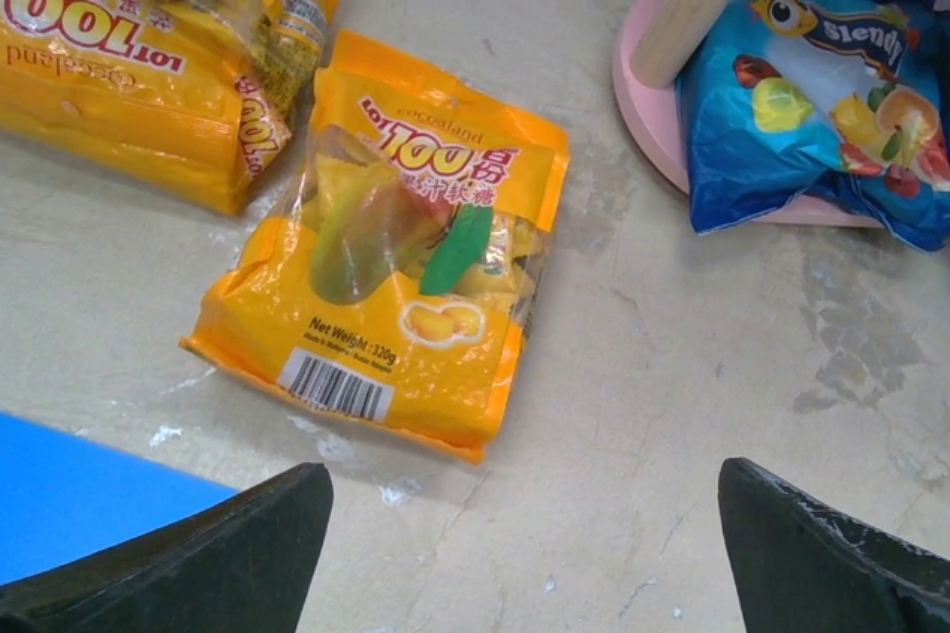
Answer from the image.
Would the bag located at <365, 315> make it through a 0.25 m-wide passage? (yes/no)

yes

What's the depth to the wooden post located at <657, 71> in metres?

Roughly 0.369 m from the viewpoint.

Compute the depth of the bag located at <365, 315> in camera coordinates. In metres, please.

I'd estimate 0.262 m.

